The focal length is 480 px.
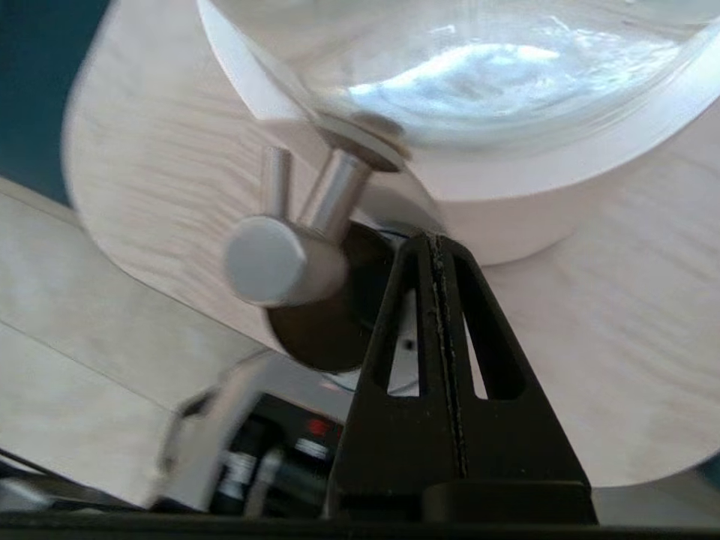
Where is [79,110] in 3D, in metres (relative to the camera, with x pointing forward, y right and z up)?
(0.493, -0.280, 0.160)

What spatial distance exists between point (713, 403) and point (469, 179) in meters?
0.301

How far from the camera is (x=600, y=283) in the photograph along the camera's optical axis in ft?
1.151

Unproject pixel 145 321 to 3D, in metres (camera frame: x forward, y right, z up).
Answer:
(1.303, -0.569, -0.137)

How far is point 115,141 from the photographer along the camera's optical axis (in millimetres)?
479

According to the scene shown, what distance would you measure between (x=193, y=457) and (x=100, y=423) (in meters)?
0.490

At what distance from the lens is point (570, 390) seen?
0.351 m

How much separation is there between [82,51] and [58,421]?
1006mm

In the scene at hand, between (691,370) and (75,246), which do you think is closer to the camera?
(691,370)

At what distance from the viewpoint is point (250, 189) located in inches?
17.07

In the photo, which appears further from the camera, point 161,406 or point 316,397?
point 161,406

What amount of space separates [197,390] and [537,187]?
123.2 centimetres

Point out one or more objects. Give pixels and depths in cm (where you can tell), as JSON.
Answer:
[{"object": "cup", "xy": [325, 329]}, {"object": "tap", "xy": [281, 256], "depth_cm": 14.1}]

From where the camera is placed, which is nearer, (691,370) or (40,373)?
(691,370)

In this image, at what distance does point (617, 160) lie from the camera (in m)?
0.145

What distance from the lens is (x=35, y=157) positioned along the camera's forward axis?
2.918 feet

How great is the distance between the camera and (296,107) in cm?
16.1

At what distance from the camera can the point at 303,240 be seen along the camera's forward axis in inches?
5.63
